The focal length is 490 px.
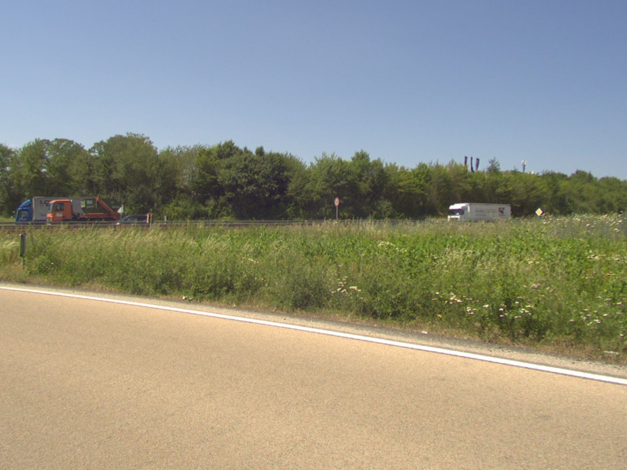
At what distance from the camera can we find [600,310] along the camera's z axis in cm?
578

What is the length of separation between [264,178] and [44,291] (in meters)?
70.5

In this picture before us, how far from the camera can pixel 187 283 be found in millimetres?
8144

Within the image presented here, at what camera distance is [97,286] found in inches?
350

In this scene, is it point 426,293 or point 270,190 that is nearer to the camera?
point 426,293

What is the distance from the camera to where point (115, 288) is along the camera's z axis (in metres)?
8.63

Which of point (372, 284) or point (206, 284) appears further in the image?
point (206, 284)

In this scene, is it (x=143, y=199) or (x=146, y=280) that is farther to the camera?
(x=143, y=199)

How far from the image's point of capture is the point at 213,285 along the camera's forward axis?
25.5 ft

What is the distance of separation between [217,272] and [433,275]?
3.55 meters

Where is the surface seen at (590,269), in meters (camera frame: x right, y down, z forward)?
(4.24, 0.51, 8.22)

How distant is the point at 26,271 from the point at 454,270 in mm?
8524

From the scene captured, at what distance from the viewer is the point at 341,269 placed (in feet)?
26.9

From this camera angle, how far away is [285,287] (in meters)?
7.45

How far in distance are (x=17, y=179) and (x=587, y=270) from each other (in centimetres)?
8434

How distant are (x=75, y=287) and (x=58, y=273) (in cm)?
163

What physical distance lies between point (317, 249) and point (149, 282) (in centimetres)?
375

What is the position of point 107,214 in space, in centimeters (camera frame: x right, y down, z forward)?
(-2021, -198, 4589)

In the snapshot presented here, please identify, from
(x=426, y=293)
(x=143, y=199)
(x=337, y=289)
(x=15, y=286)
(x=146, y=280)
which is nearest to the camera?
(x=426, y=293)

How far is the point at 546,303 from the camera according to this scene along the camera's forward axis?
578cm

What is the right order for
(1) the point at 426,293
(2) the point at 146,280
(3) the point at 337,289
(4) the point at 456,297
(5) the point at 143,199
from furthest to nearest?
(5) the point at 143,199, (2) the point at 146,280, (3) the point at 337,289, (1) the point at 426,293, (4) the point at 456,297

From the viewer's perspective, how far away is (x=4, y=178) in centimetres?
7342

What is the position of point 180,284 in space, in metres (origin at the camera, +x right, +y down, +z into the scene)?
(-2.35, 0.86, 8.43)
